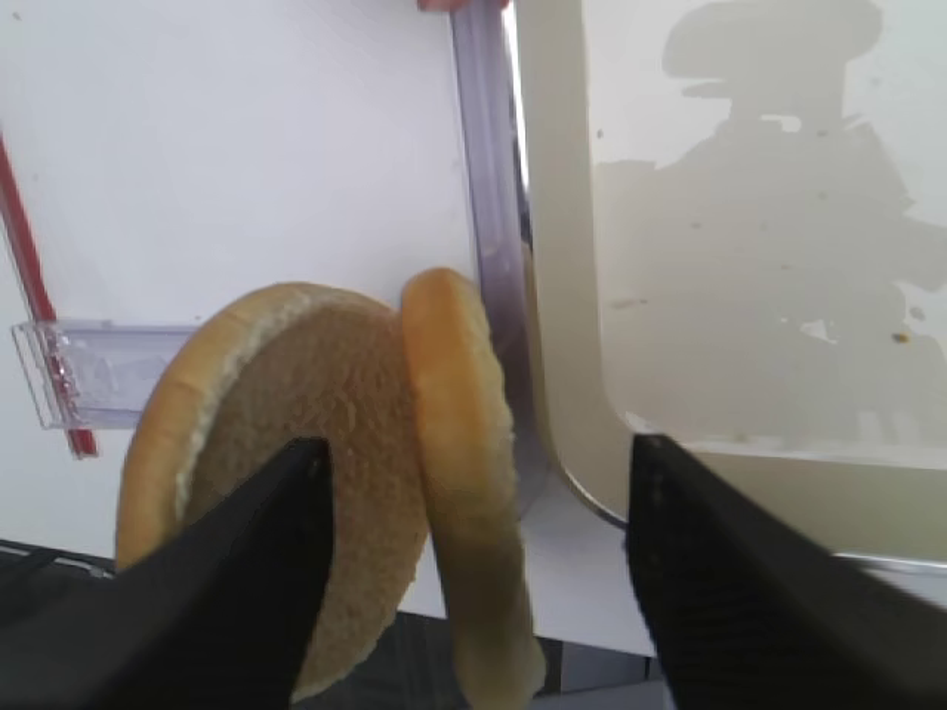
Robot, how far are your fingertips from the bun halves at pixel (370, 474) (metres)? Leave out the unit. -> 0.06
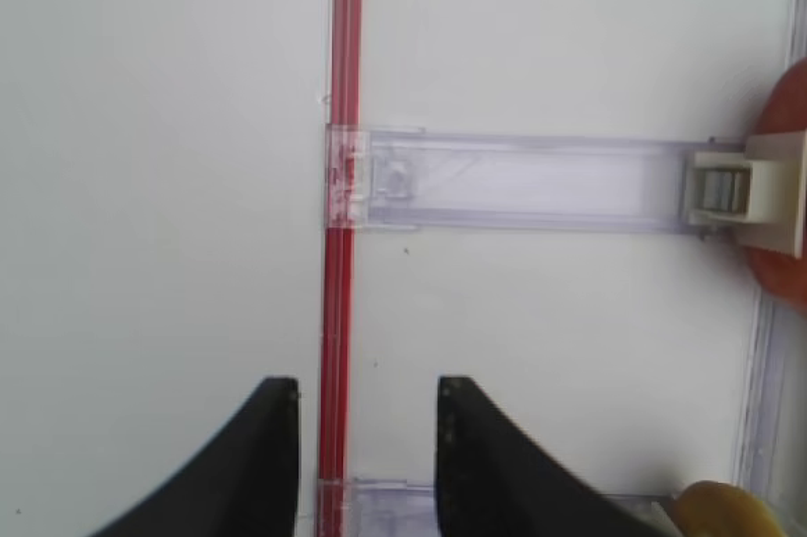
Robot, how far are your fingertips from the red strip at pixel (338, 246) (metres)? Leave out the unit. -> 0.15
